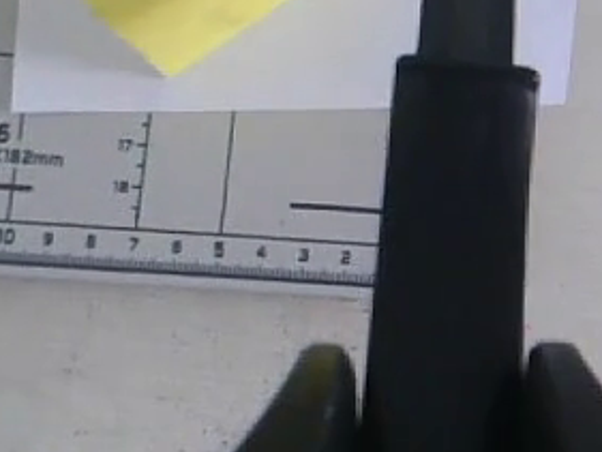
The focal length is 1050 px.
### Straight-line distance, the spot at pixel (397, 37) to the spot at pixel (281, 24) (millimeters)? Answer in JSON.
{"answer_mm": 28}

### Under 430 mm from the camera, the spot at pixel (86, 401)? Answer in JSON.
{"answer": true}

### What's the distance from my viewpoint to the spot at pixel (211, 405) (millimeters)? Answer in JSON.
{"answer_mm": 288}

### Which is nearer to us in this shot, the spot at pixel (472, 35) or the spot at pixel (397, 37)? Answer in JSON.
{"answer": "spot at pixel (472, 35)"}

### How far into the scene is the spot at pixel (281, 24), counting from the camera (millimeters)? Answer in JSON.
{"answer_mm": 256}

